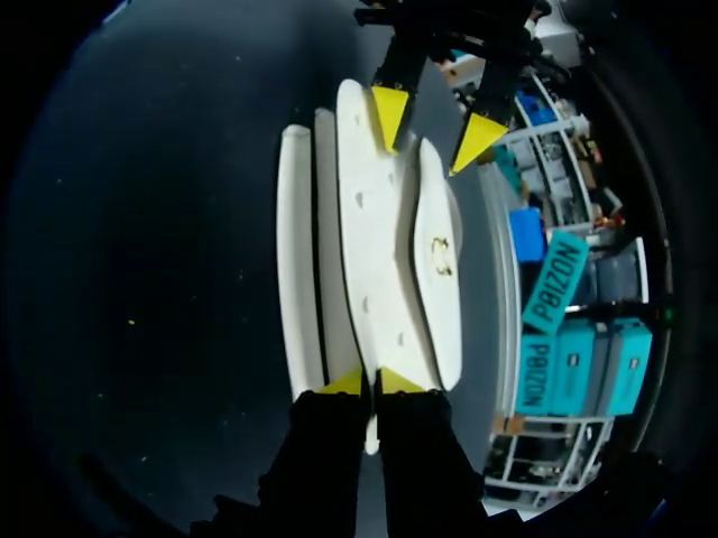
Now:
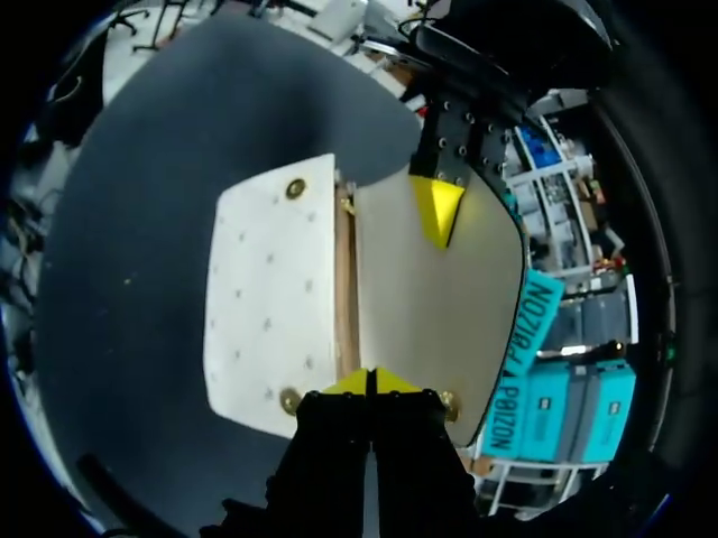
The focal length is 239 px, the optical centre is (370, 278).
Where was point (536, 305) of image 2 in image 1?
[565, 264]
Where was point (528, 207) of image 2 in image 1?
[526, 164]
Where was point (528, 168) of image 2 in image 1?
[524, 125]
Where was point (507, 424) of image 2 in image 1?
[539, 381]
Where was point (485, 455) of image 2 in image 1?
[518, 414]
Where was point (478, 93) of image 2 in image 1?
moved
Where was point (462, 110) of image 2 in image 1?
moved
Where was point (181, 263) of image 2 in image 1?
[234, 261]
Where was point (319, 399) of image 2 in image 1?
on the gripper
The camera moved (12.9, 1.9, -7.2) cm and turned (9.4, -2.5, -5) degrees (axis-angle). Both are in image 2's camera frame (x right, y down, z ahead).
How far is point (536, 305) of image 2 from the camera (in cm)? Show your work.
In image 1: (565, 264)
Lens distortion: too large to triangulate
Depth ≈ 63.7 cm
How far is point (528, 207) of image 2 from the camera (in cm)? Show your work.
In image 1: (526, 164)
Lens distortion: too large to triangulate
Depth ≈ 213.5 cm
